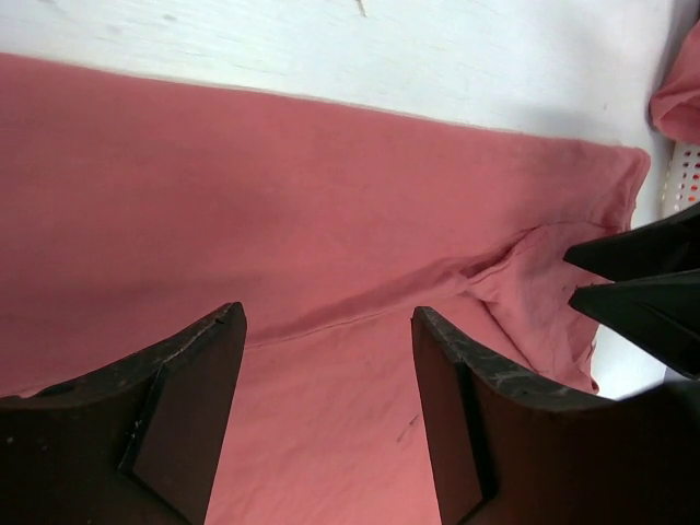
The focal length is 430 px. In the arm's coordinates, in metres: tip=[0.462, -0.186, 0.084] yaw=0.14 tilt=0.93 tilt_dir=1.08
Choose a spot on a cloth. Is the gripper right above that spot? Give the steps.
Cloth: pixel (161, 201)
Where the gripper would land: (253, 286)
Gap right in the picture ≈ -0.037 m
Gap up in the picture ≈ 0.038 m
Picture right, in the arm's axes = (cos(yaw), sin(yaw)) = (cos(0.14), sin(0.14)) = (0.990, 0.140)
Picture up, in the arm's axes = (-sin(yaw), cos(yaw)) = (-0.140, 0.990)
Move = gap right · picture right + gap up · picture up = -0.037 · (0.990, 0.140) + 0.038 · (-0.140, 0.990) = (-0.042, 0.032) m
New position = tip + move = (0.462, -0.186) + (-0.042, 0.032) = (0.420, -0.154) m
Distance to move = √((-0.042)² + 0.032²) = 0.053 m
Lined up (within 0.02 m)? 0.053 ≥ 0.02, so no
